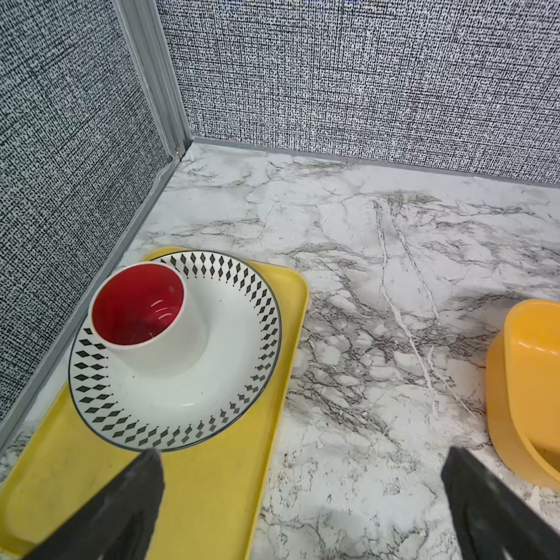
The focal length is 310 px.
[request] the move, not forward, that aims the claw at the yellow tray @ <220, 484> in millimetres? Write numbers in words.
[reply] Sixty-eight millimetres left, one hundred seventy-nine millimetres down
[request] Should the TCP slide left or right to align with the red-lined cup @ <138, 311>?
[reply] Left
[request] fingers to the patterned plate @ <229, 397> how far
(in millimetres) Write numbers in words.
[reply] Two hundred nineteen millimetres
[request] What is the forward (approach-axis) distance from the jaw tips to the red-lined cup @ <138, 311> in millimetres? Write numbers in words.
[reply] Two hundred millimetres
